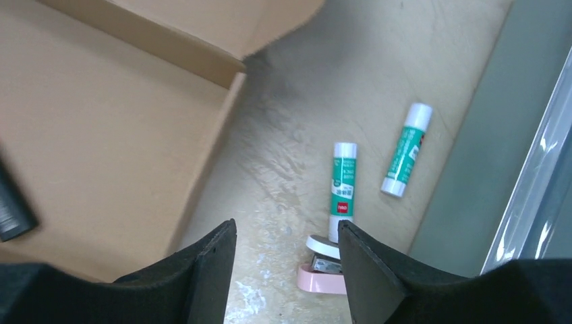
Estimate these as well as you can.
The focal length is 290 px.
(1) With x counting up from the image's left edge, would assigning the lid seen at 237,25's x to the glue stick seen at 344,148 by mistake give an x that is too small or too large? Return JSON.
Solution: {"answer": "too small"}
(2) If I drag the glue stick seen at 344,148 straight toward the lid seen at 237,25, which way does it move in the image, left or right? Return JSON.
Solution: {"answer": "left"}
